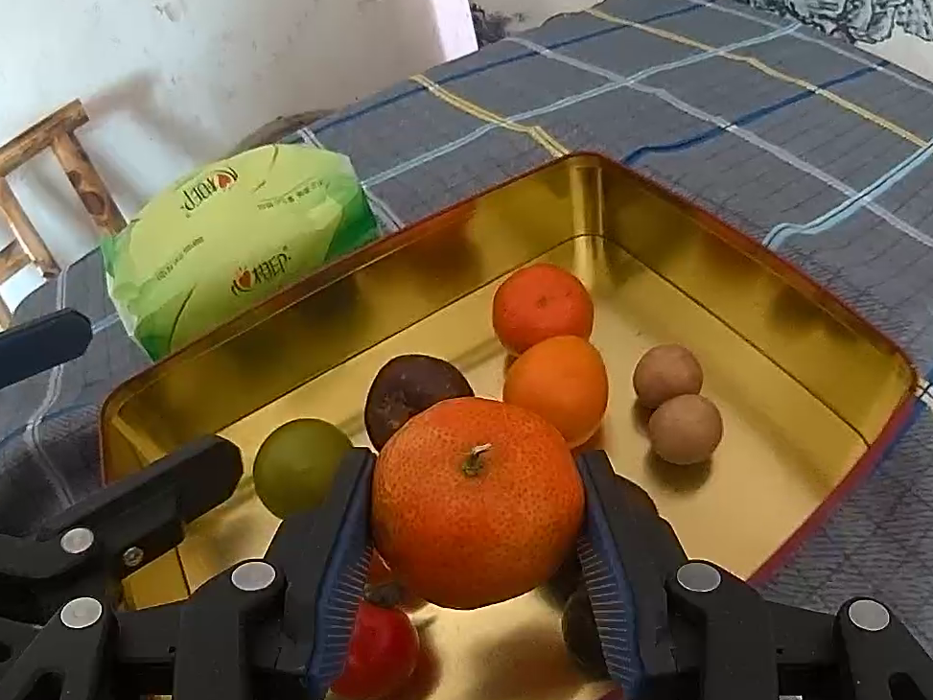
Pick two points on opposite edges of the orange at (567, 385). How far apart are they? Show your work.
True span ≈ 3.4 cm
Endpoints: (521, 354), (605, 411)
Span in pixels = sqrt((605 - 521)^2 + (411 - 354)^2) = 102 px
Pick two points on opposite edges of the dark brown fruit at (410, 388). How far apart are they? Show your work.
True span ≈ 3.7 cm
Endpoints: (365, 416), (452, 364)
Span in pixels = sqrt((452 - 365)^2 + (416 - 364)^2) = 101 px
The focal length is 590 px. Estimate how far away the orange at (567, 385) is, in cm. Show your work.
Depth = focal length * true span / span in pixels = 590 * 3.4 / 102 = 19.7 cm
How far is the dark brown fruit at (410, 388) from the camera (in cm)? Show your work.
Depth = focal length * true span / span in pixels = 590 * 3.7 / 101 = 21.6 cm
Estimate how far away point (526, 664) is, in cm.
15.5
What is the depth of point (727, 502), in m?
0.18
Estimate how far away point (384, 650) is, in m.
0.14
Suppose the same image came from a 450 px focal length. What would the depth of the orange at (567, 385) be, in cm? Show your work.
Depth = focal length * true span / span in pixels = 450 * 3.4 / 102 = 15.0 cm
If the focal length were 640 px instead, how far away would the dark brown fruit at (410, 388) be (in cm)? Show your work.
Depth = focal length * true span / span in pixels = 640 * 3.7 / 101 = 23.4 cm
